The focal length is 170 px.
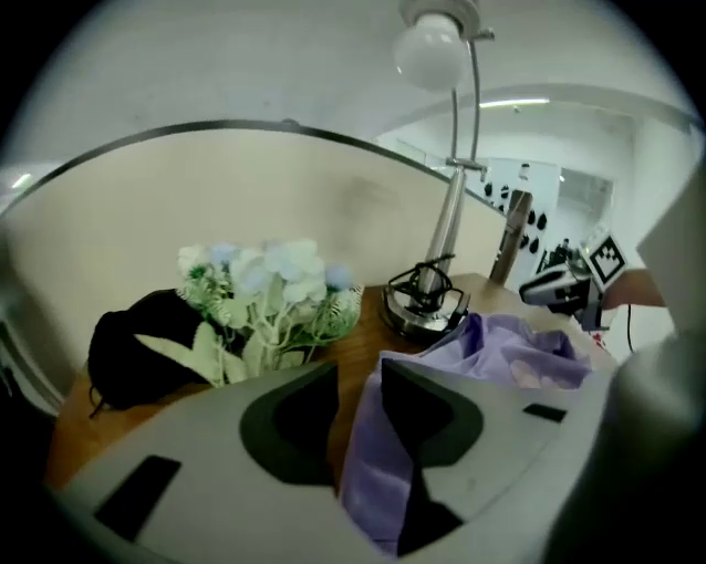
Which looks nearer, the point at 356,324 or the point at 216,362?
the point at 216,362

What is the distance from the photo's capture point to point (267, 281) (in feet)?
0.403

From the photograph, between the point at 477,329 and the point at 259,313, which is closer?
the point at 259,313

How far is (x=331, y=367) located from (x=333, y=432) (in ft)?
0.257

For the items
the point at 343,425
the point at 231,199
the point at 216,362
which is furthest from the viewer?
the point at 231,199

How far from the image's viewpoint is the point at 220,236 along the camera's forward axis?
0.632 feet

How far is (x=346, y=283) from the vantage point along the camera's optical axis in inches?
7.34

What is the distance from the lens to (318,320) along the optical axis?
0.537 feet

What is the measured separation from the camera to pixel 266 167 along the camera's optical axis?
184 mm

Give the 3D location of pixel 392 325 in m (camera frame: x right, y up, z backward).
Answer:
(0.058, -0.065, -0.238)

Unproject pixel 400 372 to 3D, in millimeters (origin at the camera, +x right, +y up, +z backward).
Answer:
(25, -48, -81)

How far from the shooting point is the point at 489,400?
0.138 ft

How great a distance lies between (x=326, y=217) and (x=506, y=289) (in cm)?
63.1

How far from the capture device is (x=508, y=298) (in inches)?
15.66

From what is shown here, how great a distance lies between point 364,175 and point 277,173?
0.137 m

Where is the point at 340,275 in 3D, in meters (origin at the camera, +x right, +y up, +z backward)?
(-0.014, 0.007, -0.180)

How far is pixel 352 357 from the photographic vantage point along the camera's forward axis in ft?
0.612

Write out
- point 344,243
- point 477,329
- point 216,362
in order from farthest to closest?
point 344,243 → point 477,329 → point 216,362

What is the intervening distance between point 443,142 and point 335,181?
171.05 inches

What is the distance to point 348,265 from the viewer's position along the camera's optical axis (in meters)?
0.306

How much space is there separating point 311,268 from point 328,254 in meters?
0.153

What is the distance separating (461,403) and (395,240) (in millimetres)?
316

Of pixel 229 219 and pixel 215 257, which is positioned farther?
pixel 229 219
